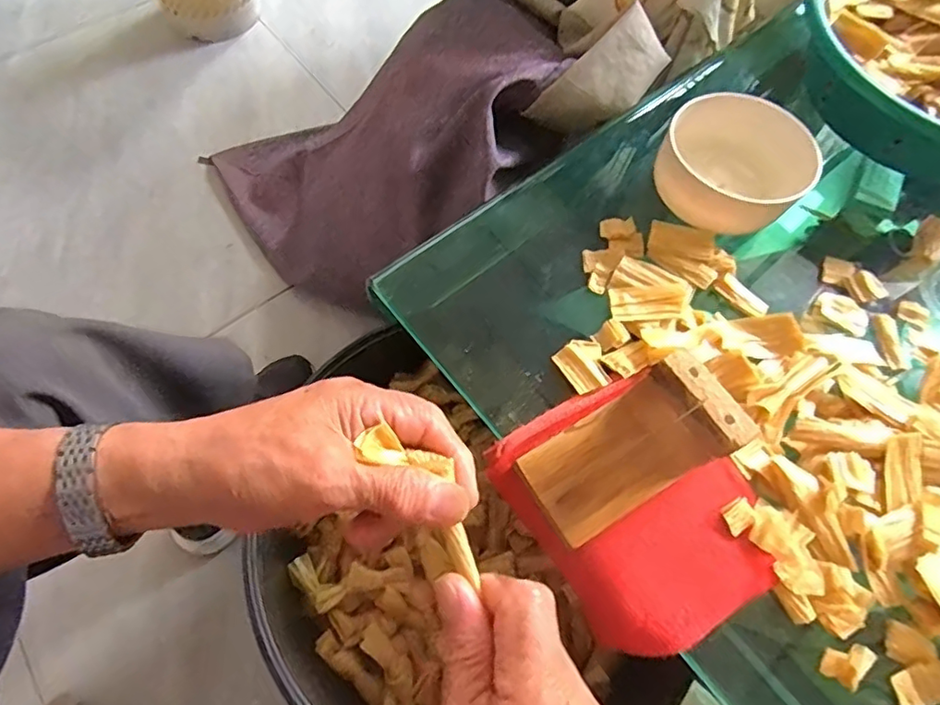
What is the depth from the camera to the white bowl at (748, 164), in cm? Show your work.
Edge pixels: (653, 164), (822, 164)
True size across the line of sight: about 12.9 cm
Size in the image = 822 - 653 = 169 px
Focal length: about 580 px
Distance from the camera = focal length * true size / size in the image = 580 * 12.9 / 169 = 44.3 cm
